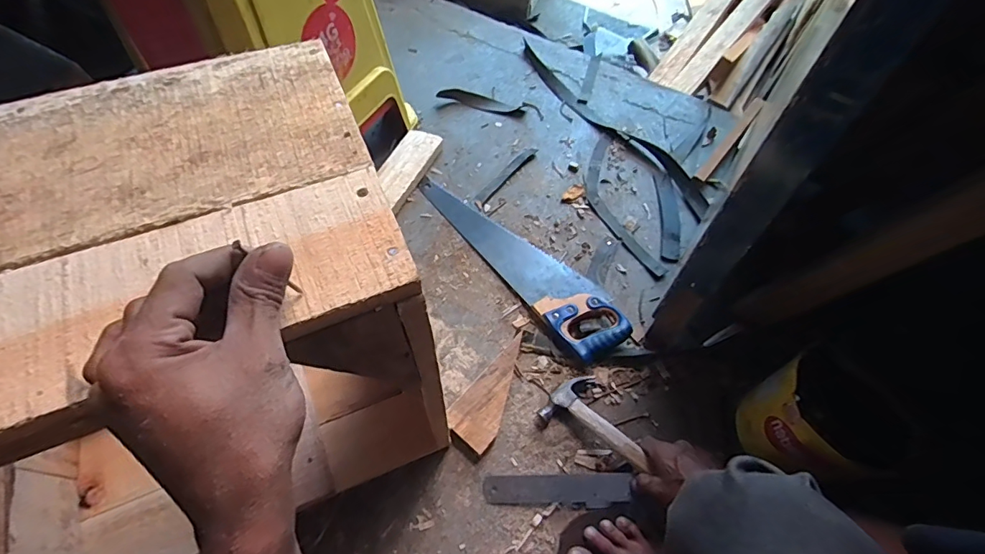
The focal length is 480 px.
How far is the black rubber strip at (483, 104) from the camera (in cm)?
107.6
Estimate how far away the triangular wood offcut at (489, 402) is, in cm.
73.7
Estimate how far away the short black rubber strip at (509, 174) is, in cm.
96.4
